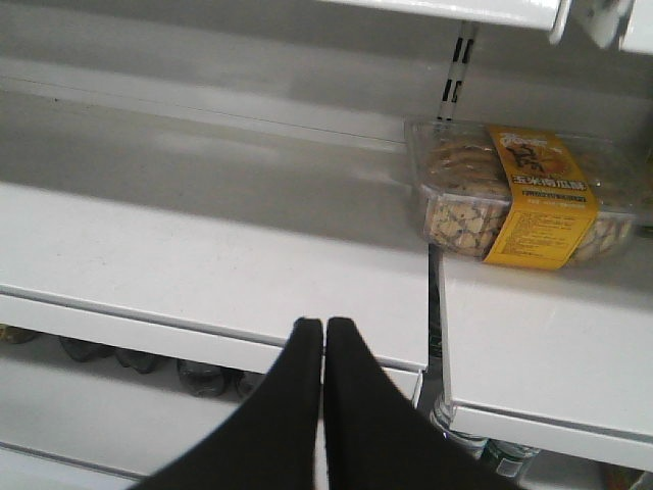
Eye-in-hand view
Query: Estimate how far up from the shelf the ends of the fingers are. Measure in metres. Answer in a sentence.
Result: The tips are 0.227 metres up.
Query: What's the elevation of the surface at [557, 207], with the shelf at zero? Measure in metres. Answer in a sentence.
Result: It's 0.084 metres up.
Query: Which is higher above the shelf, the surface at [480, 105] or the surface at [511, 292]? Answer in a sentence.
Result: It's the surface at [480, 105].
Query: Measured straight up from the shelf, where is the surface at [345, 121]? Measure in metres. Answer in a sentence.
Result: Its height is 0.029 metres.
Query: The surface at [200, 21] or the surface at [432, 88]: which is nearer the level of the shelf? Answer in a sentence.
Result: The surface at [432, 88] is lower.
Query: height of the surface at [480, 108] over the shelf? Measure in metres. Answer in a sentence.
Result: Its height is 0.073 metres.
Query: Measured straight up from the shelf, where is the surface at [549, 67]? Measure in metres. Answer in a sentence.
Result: It's 0.133 metres up.
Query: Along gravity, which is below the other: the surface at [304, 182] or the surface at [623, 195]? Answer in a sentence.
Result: The surface at [304, 182] is lower.
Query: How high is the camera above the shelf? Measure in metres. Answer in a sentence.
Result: The camera is at 0.325 metres.
